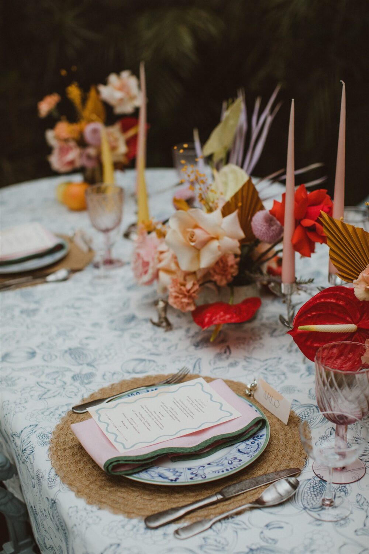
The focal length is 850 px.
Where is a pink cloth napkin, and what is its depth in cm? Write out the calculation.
Position in the image: (172, 445)
Edges: (89, 454), (260, 417)
Size in the image = sqrt((260 - 89)^2 + (454 - 417)^2) = 175 px
Actual size ≈ 26.3 cm
Distance = focal length * actual size / size in the image = 850 * 26.3 / 175 = 127.7 cm
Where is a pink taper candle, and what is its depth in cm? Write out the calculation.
Position in the image: (339, 170)
Edges: (334, 272), (342, 81)
Size in the image = sqrt((342 - 334)^2 + (272 - 81)^2) = 191 px
Actual size ≈ 33.0 cm
Distance = focal length * actual size / size in the image = 850 * 33.0 / 191 = 146.9 cm
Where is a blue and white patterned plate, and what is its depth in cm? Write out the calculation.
Position in the image: (206, 464)
Edges: (125, 476), (266, 444)
Size in the image = sqrt((266 - 125)^2 + (476 - 444)^2) = 145 px
Actual size ≈ 21.2 cm
Distance = focal length * actual size / size in the image = 850 * 21.2 / 145 = 124.3 cm
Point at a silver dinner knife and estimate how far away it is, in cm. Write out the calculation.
Position in the image: (218, 496)
Edges: (145, 524), (297, 467)
Size in the image = sqrt((297 - 145)^2 + (524 - 467)^2) = 162 px
Actual size ≈ 22.7 cm
Distance = focal length * actual size / size in the image = 850 * 22.7 / 162 = 119.1 cm
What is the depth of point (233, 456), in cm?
125.6
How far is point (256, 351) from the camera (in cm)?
160.3
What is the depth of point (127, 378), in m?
1.511
